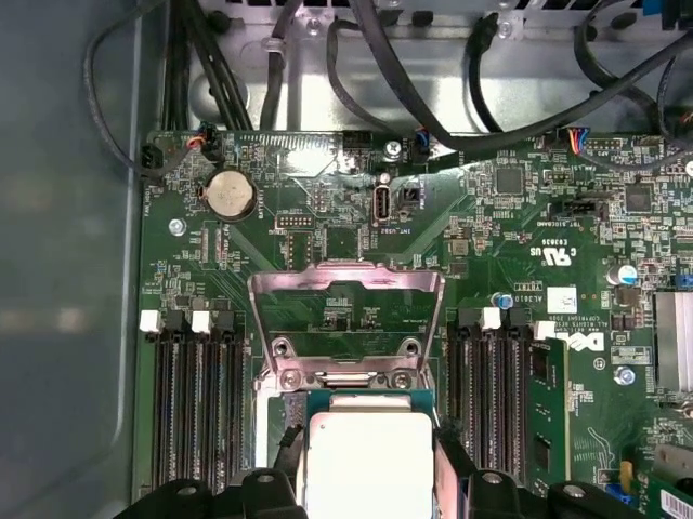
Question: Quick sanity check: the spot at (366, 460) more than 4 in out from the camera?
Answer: Yes

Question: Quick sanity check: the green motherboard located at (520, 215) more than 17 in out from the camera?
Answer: No

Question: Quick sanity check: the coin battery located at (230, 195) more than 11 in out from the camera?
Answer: No

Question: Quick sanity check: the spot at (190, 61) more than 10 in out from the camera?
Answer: No

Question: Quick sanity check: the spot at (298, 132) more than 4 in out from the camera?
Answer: Yes

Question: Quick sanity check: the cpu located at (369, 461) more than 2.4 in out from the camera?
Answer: Yes

